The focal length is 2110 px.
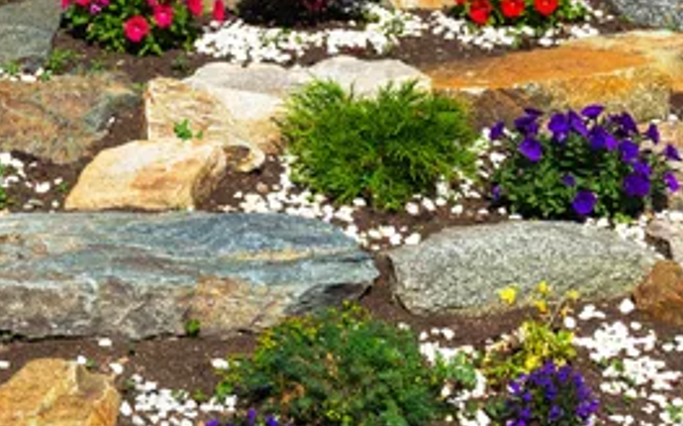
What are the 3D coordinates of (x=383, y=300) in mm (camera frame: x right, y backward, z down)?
(127, -6490, 267)

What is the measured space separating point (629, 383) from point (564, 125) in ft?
3.94

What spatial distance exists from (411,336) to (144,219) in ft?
3.66

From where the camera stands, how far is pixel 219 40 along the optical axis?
27.7 feet

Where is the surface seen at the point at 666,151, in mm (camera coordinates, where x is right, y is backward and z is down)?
(1067, -7059, -200)

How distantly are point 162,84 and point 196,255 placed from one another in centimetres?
137

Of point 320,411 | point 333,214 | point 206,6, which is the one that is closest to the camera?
point 320,411

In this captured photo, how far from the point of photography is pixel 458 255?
6476 mm

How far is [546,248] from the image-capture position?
257 inches

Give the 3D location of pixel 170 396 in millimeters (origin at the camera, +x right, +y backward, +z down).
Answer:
(-478, -5863, 511)

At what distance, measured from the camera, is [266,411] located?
18.5ft

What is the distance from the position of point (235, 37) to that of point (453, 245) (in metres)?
2.24

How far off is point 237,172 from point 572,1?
7.31ft

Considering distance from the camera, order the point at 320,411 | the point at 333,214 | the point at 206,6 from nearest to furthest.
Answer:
the point at 320,411 < the point at 333,214 < the point at 206,6

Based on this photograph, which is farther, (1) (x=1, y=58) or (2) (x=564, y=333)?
(1) (x=1, y=58)

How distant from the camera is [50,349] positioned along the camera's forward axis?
614cm

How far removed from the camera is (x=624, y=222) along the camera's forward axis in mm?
6979

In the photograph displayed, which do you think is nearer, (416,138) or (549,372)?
(549,372)

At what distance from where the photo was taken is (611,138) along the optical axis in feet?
22.7

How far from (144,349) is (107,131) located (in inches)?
61.5

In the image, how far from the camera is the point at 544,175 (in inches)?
274

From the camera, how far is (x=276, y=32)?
336 inches

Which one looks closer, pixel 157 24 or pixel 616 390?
pixel 616 390
